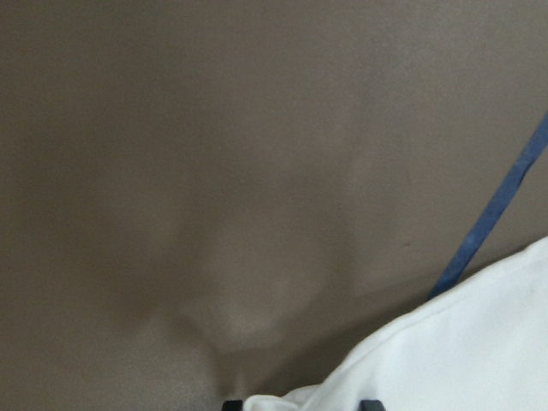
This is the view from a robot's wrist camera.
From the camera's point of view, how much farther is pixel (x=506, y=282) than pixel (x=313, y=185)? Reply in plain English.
3cm farther.
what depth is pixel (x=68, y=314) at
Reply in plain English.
That's 14cm.
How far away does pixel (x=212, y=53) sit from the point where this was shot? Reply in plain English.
The depth is 14cm.
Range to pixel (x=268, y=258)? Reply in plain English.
I'd estimate 16cm.
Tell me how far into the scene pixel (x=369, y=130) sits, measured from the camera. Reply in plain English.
16cm.
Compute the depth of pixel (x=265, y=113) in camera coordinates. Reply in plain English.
I'd say 15cm.
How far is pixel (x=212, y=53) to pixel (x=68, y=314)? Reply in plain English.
I'd say 11cm.
